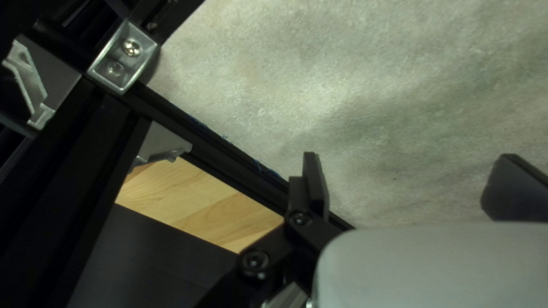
**Work out how far point (292, 93) is from the camera's viewpoint. No need to be exact. Use a full sentence.**
From the lens, point (292, 93) is about 7 in away.

**Let me know the depth of point (514, 128). No need to be exact. Use a full sentence.**
The distance from the camera to point (514, 128) is 8 in.

**Guess how far point (207, 185) is from the lens. No need to be exact. Use a full sentence.**
Looking through the camera, point (207, 185) is about 11 in away.

**What distance is point (479, 34) from the camera at? No need to be exact. Use a full sentence.**
The z-distance from the camera to point (479, 34) is 6 in.

**From the camera, how far is point (465, 66)? No need to be exact. Use a full sentence.**
The z-distance from the camera to point (465, 66) is 6 in.

